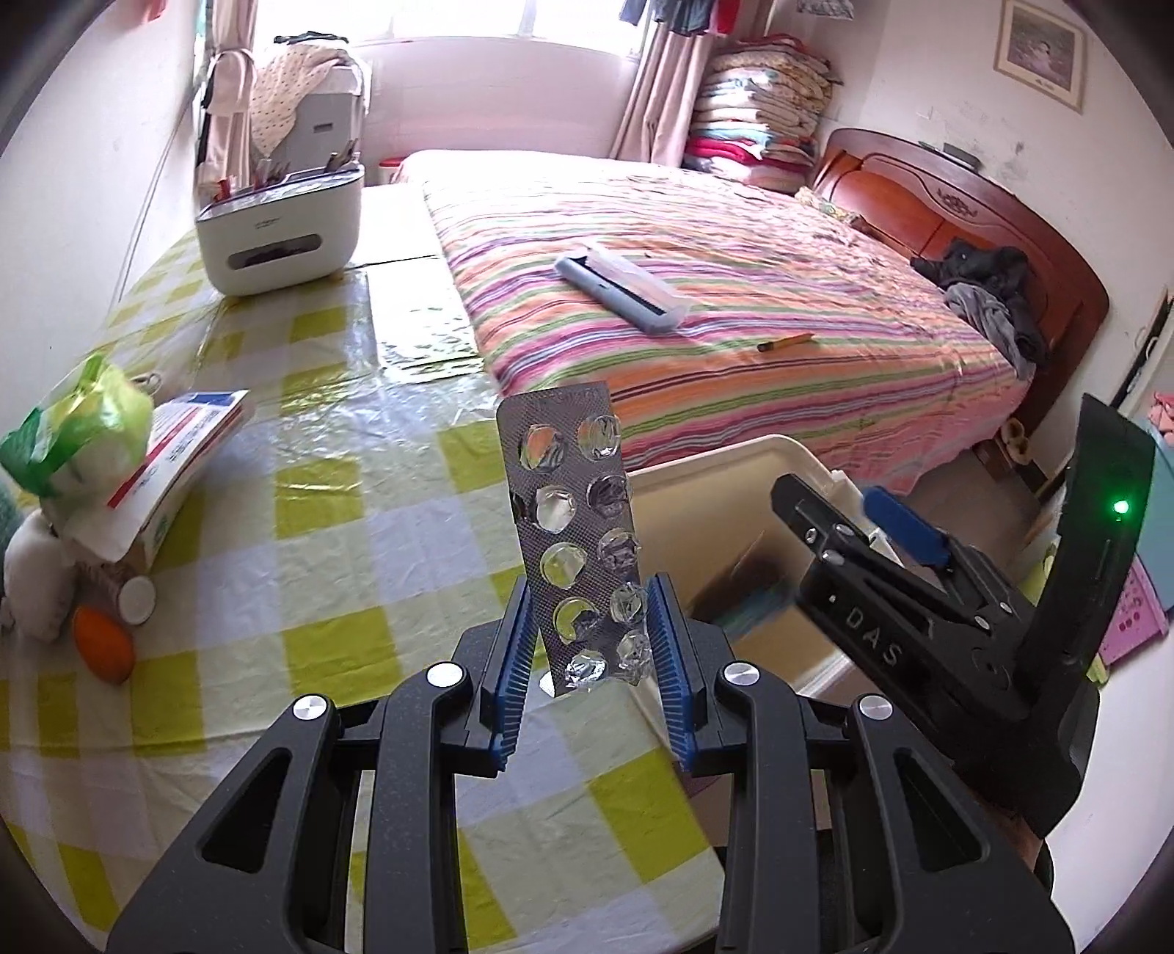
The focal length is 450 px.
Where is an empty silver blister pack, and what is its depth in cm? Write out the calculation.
Location: (575, 535)
Edge pixels: (552, 389), (604, 679)
Size in the image = √((604 − 552)² + (679 − 389)²) = 295 px
Real size ≈ 8.3 cm
Distance = focal length × real size ÷ size in the image = 450 × 8.3 ÷ 295 = 12.7 cm
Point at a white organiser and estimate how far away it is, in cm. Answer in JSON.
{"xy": [283, 220], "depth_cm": 32.2}
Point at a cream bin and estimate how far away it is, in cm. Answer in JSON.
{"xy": [734, 454], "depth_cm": 30.9}
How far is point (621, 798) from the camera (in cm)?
15.7
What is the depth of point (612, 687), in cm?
19.2
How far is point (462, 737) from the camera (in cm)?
6.5
